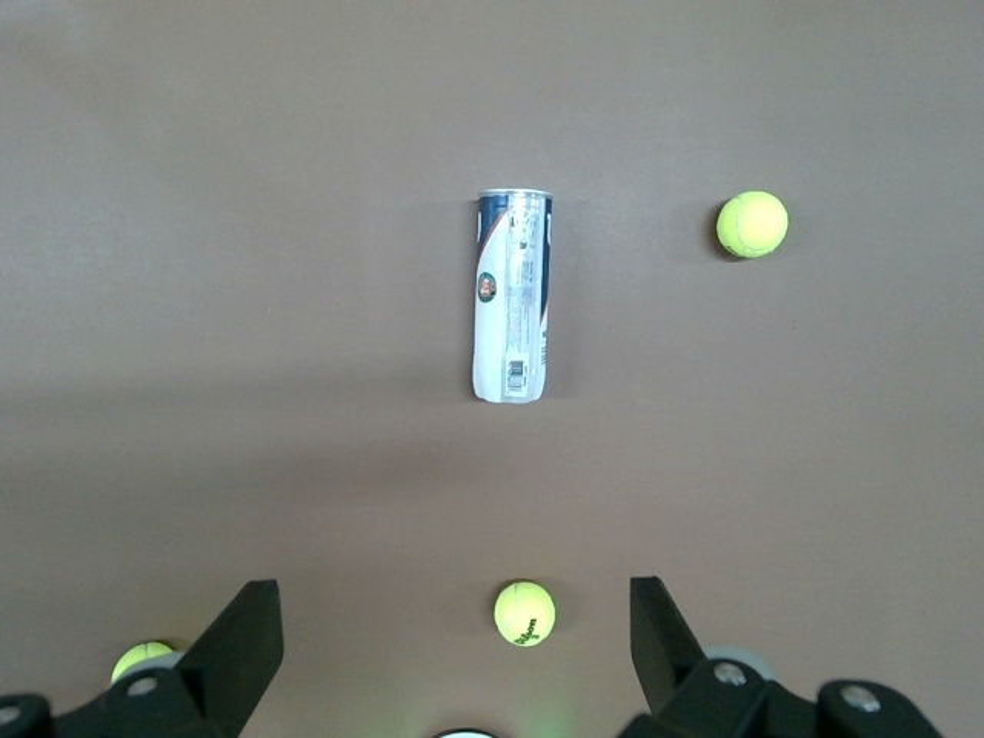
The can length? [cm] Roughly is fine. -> About 21 centimetres
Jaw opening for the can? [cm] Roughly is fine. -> About 7 centimetres
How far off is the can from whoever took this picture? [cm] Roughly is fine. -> About 59 centimetres
